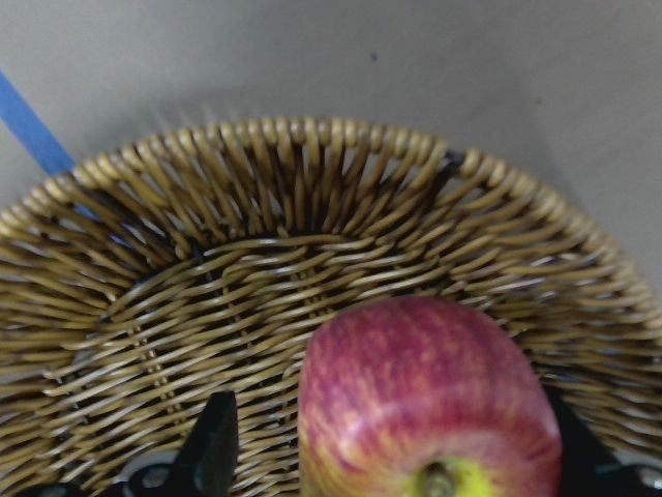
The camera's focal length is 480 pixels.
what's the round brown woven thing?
a wicker basket

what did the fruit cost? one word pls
Unknown

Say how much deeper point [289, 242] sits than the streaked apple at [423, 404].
4.7 cm

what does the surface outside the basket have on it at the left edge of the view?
There's a straight blue stripe on it, running diagonally toward the basket rim.

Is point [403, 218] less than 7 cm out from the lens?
no

